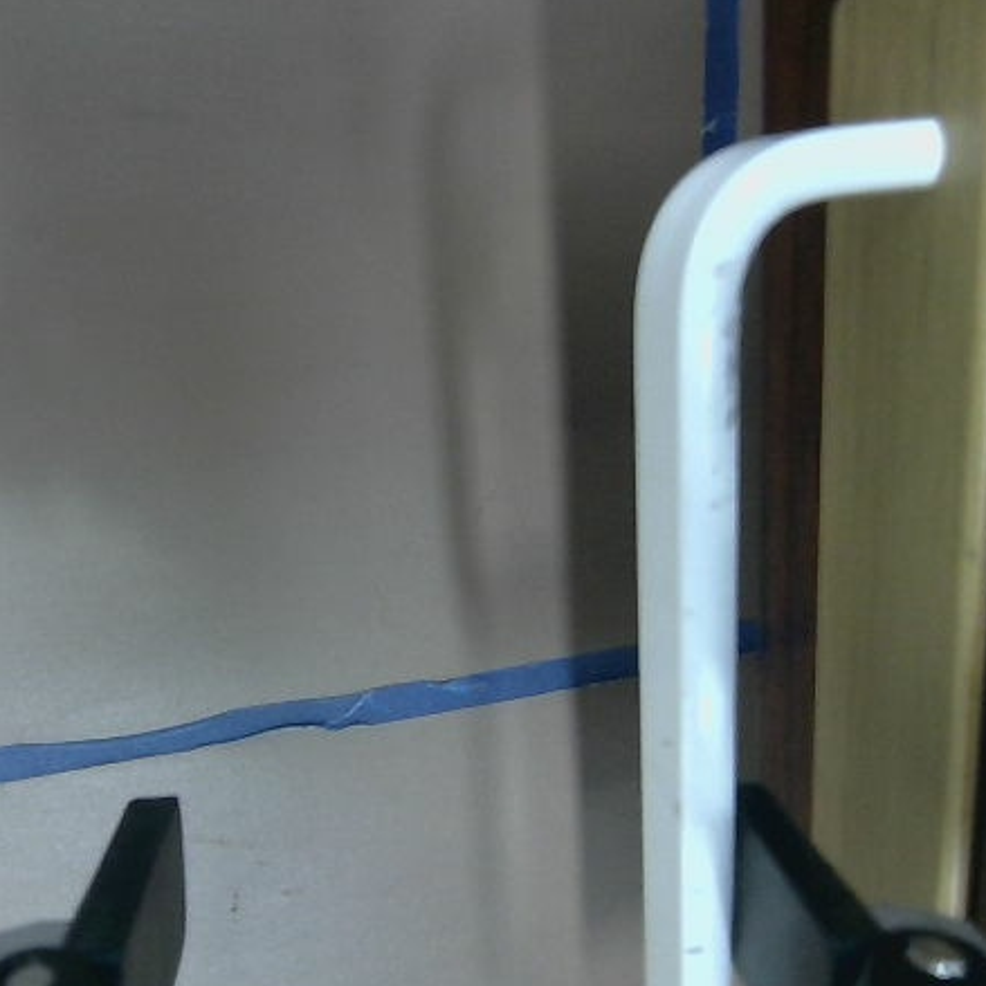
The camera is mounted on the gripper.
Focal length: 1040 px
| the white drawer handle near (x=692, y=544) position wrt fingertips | 3.3 cm to the right / 4.7 cm up / 1.3 cm back. |
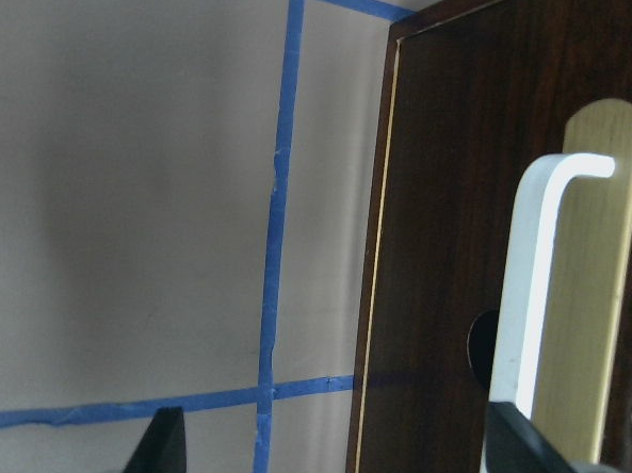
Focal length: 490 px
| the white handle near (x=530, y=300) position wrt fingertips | 6.7 cm to the right / 3.6 cm up / 1.0 cm forward. |
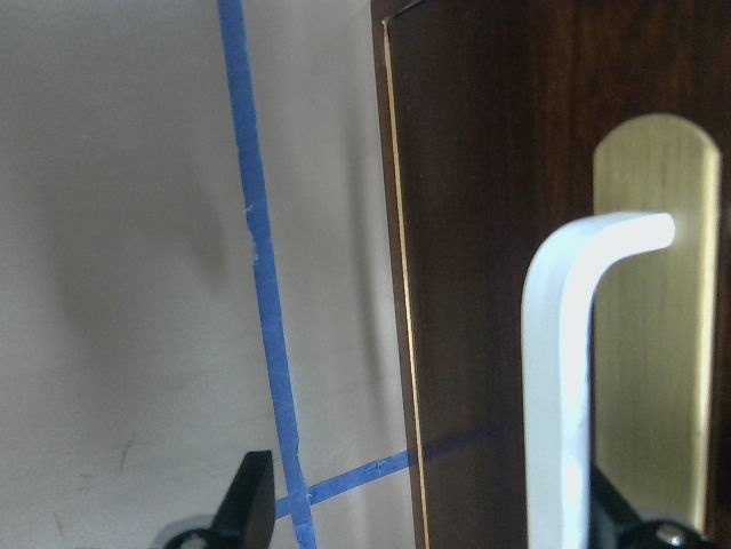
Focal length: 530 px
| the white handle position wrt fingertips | 3.0 cm to the right / 3.9 cm up / 3.8 cm back. |
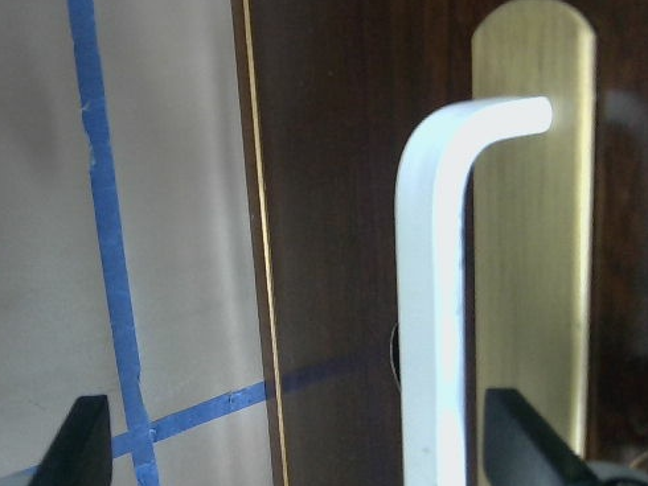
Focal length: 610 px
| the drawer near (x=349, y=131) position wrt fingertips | 2.2 cm to the right / 7.0 cm up / 5.3 cm forward. |
